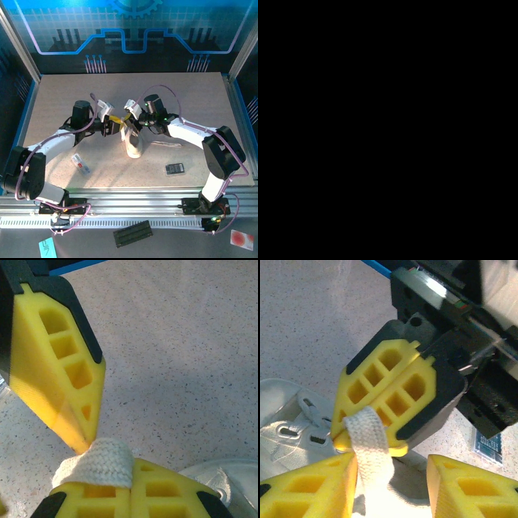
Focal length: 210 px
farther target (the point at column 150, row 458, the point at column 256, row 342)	the point at column 256, row 342
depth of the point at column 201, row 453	23.2 centimeters
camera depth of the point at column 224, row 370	29.4 centimeters
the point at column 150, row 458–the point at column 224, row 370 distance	16.2 centimeters
